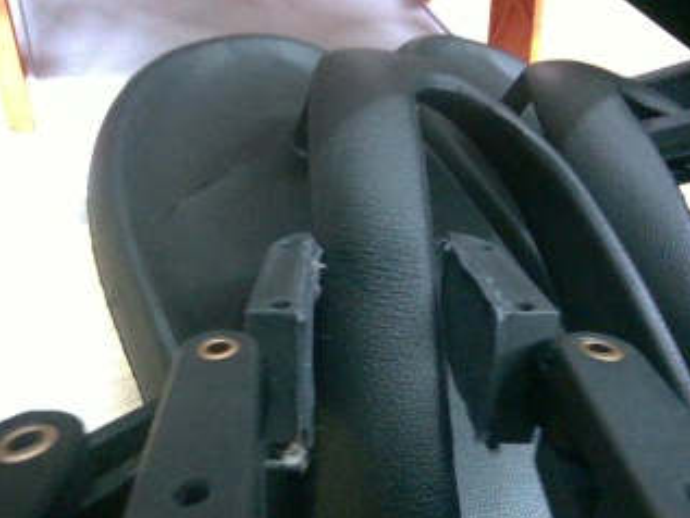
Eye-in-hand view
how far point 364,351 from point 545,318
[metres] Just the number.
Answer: 0.029
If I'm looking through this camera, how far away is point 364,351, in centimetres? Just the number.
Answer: 8.2
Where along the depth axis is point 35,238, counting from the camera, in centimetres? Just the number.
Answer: 14.0
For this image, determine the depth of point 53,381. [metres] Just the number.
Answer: 0.118
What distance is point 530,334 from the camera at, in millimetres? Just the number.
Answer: 72
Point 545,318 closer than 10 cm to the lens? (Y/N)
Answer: Y
